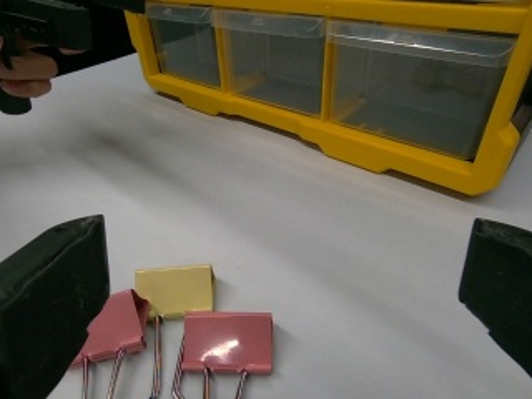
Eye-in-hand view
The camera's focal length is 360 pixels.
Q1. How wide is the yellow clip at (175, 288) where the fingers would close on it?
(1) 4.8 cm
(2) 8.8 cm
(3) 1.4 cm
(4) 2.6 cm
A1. (4)

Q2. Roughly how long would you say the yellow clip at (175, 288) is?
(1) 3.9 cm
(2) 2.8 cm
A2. (1)

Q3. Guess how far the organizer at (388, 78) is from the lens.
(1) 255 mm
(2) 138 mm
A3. (1)

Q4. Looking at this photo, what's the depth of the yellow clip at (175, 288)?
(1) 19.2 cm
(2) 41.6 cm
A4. (1)

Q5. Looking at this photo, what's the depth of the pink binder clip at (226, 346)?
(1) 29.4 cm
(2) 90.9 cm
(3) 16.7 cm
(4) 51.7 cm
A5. (3)

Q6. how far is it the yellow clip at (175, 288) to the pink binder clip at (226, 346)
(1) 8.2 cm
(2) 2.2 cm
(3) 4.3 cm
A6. (3)

